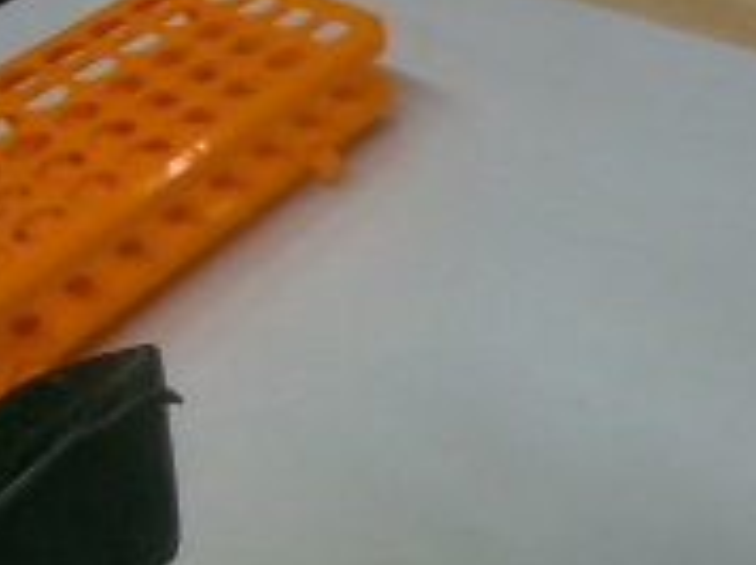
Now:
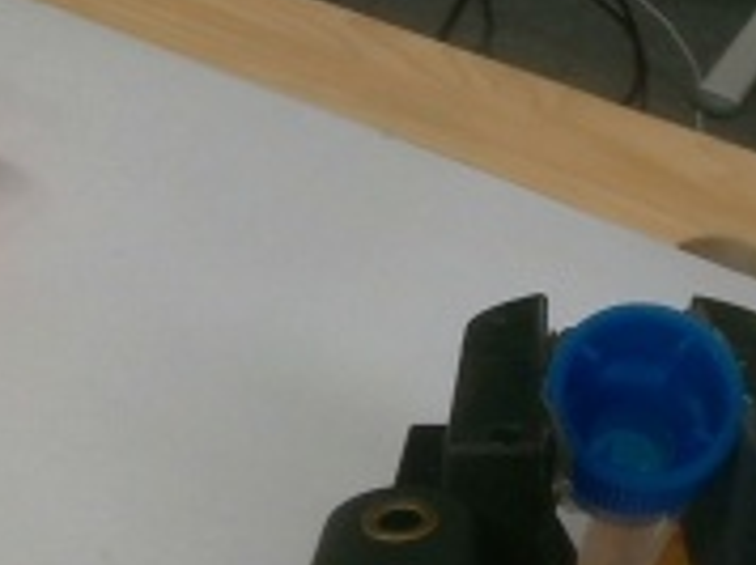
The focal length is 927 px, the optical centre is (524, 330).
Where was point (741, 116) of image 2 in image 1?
out of view
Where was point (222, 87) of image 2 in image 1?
[616, 23]
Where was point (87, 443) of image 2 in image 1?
[545, 311]
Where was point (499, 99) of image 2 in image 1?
out of view
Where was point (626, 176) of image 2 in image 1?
out of view
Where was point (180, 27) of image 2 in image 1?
out of view
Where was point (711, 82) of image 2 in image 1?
out of view
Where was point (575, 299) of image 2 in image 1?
out of view
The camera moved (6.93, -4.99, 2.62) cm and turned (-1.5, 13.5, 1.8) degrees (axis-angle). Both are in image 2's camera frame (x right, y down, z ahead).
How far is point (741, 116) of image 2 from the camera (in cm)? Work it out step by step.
In image 1: out of view, so can't triangulate
Estimated depth ≈ 145.5 cm
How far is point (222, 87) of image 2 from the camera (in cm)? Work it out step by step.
In image 1: (616, 23)
Lens distortion: small
Without the rotation = (616, 23) rotated by (1.5, -13.5, -1.8) degrees = (386, -5)
Shift in x = 386 − 222 = 164 px
Pixels from centre = 386 − 524 = -138 px
Depth = (focal length × move right − pixels from centre × move ahead) ÷ shift = (927 × 6.93 − (-138) × 2.62) ÷ 164 = (6424.11 − (-361.56)) ÷ 164 = 6785.67 ÷ 164 = 41.4 cm
